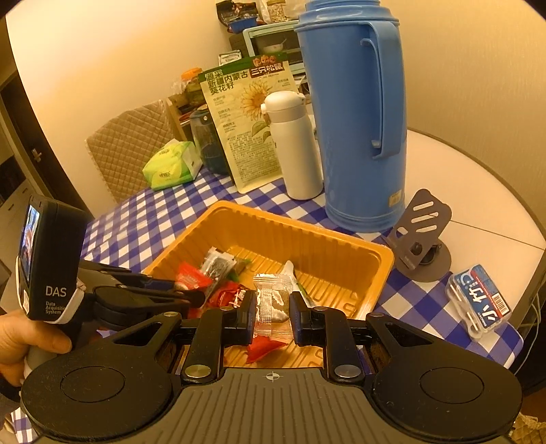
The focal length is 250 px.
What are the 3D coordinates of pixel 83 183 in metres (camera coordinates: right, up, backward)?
(-1.145, 0.318, -1.210)

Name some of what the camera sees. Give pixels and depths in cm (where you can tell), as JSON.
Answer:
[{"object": "blue box", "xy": [481, 303], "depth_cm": 20.4}, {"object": "tray", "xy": [341, 246], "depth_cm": 27.9}, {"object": "grey phone stand", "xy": [419, 235], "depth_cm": 26.3}, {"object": "clear-wrapped snack", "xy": [271, 303]}]

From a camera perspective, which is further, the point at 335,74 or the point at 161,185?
the point at 161,185

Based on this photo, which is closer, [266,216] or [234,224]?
[266,216]

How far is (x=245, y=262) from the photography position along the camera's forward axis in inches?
14.53

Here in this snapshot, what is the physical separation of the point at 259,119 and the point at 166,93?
3.307 ft

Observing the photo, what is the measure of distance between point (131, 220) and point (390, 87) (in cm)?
60.6

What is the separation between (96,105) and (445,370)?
5.160 ft

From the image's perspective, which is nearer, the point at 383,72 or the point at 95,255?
the point at 383,72

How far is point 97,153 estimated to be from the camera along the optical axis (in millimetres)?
972

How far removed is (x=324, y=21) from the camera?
0.186 meters

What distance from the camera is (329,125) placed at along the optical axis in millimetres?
291

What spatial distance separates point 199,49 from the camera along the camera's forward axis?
107.8cm

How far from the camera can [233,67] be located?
16.55 inches

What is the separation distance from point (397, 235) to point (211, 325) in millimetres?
278

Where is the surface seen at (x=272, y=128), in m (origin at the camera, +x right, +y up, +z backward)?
(-0.001, 0.170, -0.380)

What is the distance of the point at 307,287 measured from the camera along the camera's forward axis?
12.63 inches

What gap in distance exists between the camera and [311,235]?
299 mm
